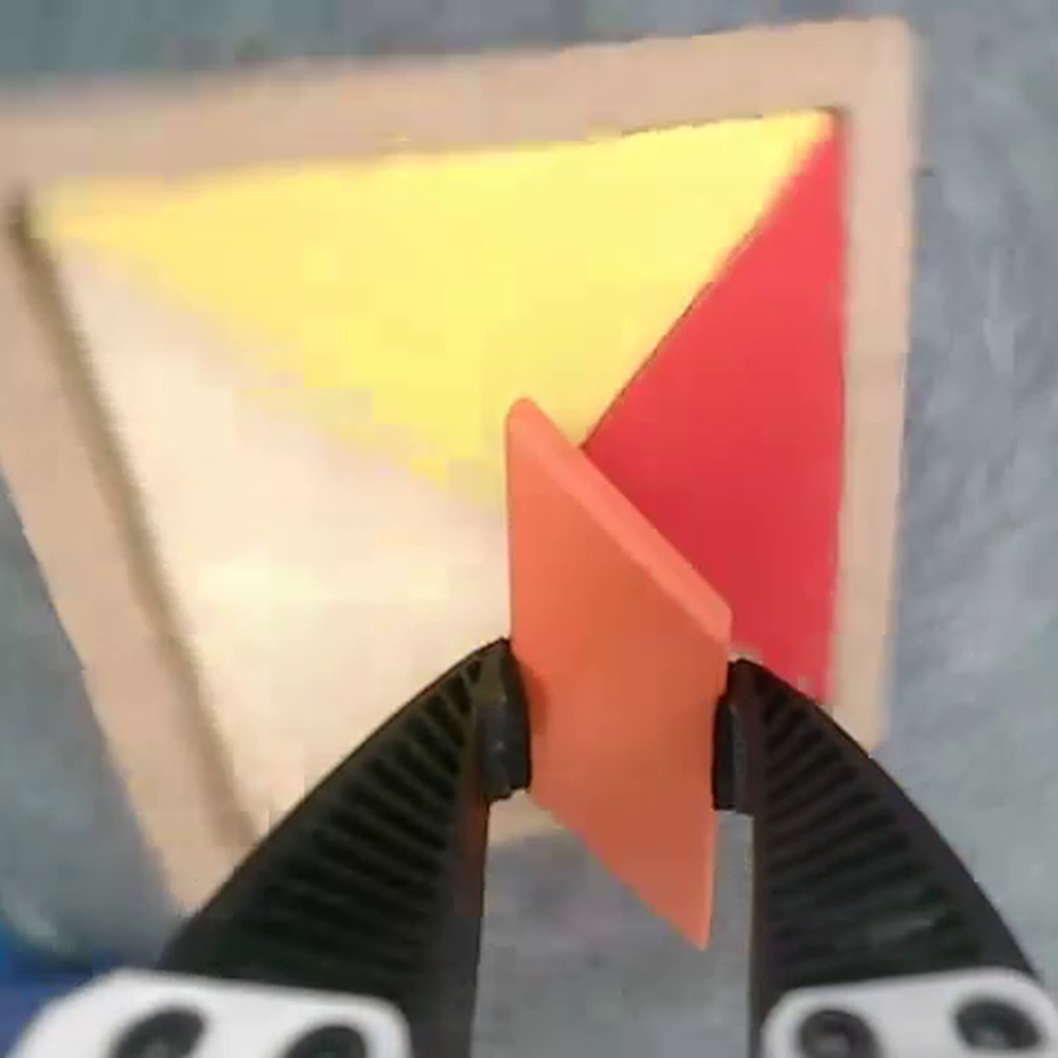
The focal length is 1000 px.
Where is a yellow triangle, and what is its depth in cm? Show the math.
Position in the image: (424, 287)
Edges: (431, 156), (463, 482)
Span in the image = √((463 - 431)² + (482 - 156)²) = 328 px
Physical span ≈ 4.5 cm
Depth = focal length × physical span / span in the image = 1000 × 4.5 / 328 = 13.7 cm
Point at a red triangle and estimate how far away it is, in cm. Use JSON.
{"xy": [724, 439], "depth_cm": 15.7}
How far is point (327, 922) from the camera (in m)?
0.08
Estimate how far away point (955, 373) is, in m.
0.18
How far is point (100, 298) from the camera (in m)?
0.12
